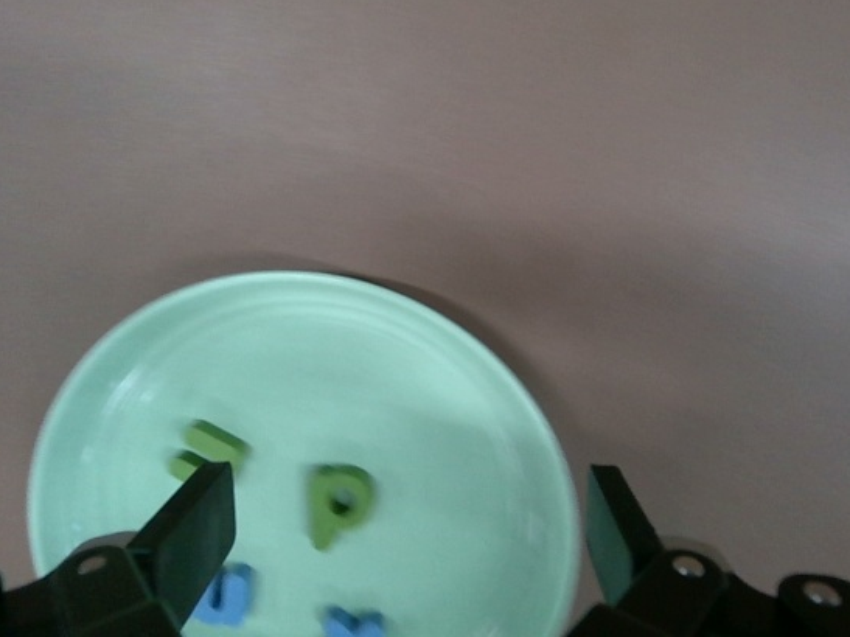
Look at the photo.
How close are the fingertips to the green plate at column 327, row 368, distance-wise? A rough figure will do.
Roughly 8 cm
